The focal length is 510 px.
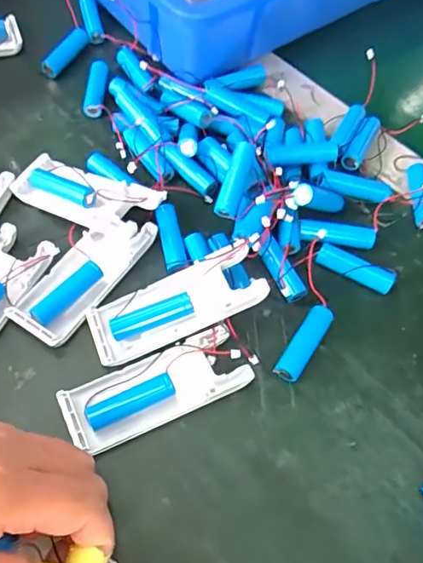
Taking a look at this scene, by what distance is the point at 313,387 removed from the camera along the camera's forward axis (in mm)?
303

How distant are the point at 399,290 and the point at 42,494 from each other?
252 mm

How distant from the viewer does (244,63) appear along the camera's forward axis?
423 millimetres

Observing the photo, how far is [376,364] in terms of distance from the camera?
314mm

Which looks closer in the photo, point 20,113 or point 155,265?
point 155,265

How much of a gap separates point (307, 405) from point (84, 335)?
5.55 inches

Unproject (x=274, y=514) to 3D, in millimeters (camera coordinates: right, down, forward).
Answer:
(33, 122, 263)

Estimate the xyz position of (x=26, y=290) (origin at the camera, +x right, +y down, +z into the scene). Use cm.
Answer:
(-11.6, 0.5, 31.3)

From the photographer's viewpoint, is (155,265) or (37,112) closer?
(155,265)

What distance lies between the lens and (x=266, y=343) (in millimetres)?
319

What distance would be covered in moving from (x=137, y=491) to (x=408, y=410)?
0.16m

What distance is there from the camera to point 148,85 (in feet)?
1.31

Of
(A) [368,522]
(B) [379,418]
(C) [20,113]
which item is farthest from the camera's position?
(C) [20,113]

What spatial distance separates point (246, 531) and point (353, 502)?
0.200 feet

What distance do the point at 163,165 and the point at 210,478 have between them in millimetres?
212

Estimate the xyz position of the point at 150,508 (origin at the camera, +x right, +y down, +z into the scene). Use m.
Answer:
(-0.032, 0.120, 0.262)

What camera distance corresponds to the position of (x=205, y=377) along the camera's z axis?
0.959ft

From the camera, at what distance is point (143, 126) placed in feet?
1.19

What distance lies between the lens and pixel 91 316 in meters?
0.31

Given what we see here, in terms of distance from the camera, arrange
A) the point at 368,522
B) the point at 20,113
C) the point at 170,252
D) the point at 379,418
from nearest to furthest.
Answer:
the point at 368,522 < the point at 379,418 < the point at 170,252 < the point at 20,113

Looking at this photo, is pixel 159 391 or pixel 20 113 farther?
pixel 20 113

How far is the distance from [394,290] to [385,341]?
0.04 m

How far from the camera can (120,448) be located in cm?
27.7
